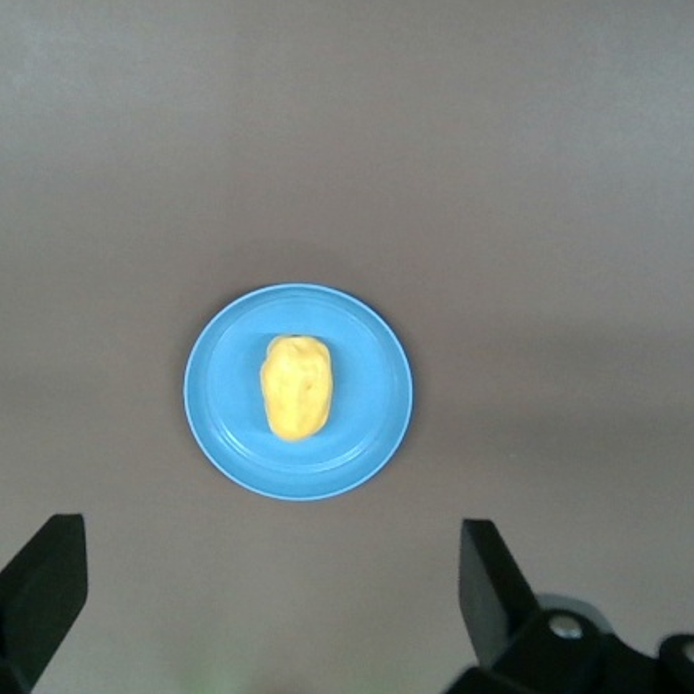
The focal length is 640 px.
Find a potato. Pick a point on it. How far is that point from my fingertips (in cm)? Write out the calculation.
Where the fingertips would meet: pixel (278, 533), depth ≈ 16.4 cm
Potato: pixel (295, 388), depth ≈ 51.7 cm
Ahead = object depth - fingertip depth = 51.7 - 16.4 = 35.3 cm
Right of the fingertips ≈ -0.9 cm
Down from the fingertips ≈ 1.1 cm
Total distance = √(ahead² + right² + down²) = √(35.3² + (-0.9)² + 1.1²) = 35.3 cm
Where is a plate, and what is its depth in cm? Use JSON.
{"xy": [368, 396], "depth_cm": 56.6}
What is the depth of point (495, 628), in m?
0.119
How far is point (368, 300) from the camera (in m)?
0.556
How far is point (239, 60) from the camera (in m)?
0.519
